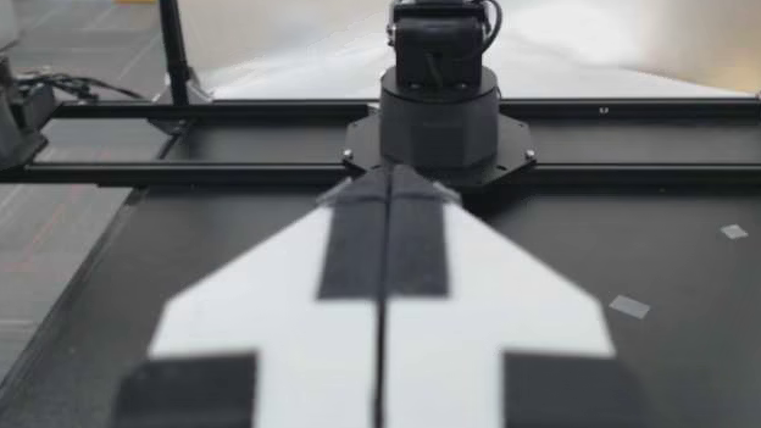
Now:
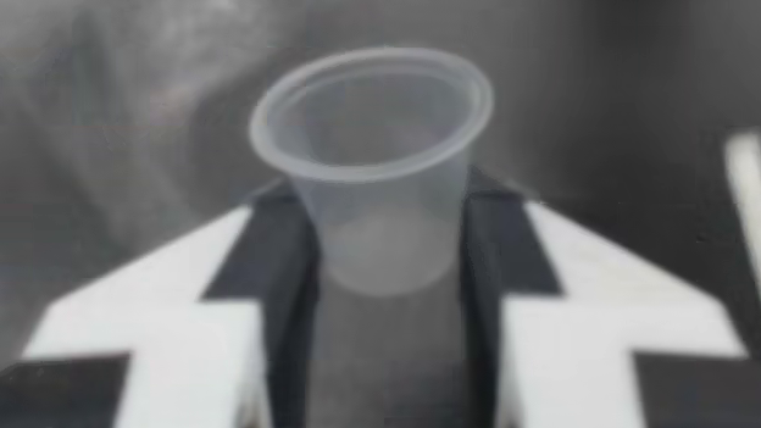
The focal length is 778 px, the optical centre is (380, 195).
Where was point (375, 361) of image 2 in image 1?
out of view
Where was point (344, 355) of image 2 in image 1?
out of view
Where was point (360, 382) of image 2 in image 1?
out of view
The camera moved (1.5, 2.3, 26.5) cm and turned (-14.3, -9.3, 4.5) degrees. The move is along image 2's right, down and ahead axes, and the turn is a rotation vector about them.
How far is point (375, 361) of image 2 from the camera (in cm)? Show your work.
In image 1: out of view, so can't triangulate
Depth by eye ≈ 22.6 cm
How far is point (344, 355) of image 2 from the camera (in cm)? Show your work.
In image 1: out of view, so can't triangulate
Depth by eye ≈ 23.0 cm
